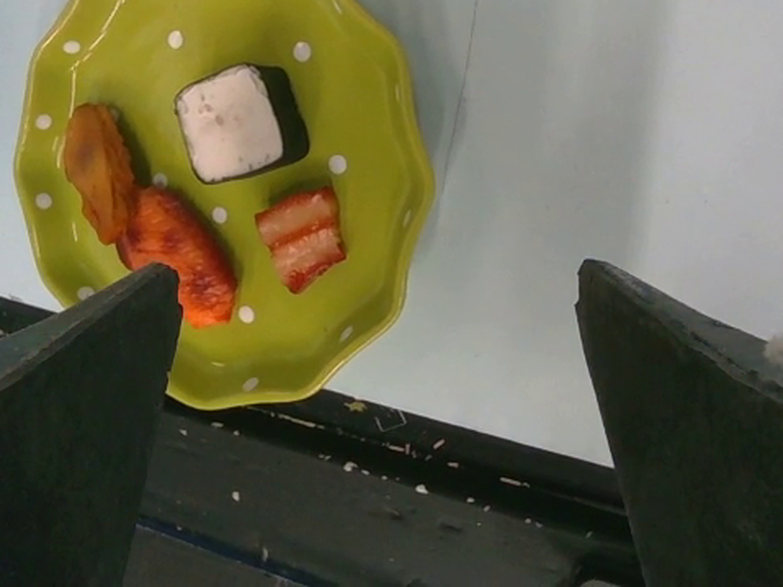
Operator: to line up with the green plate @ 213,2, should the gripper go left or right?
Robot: left
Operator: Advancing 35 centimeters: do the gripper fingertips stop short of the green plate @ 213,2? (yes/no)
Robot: no
